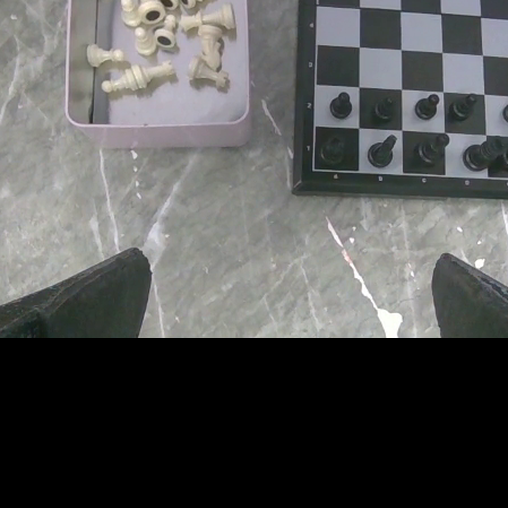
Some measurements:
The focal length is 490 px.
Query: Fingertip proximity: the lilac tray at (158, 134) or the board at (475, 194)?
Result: The lilac tray.
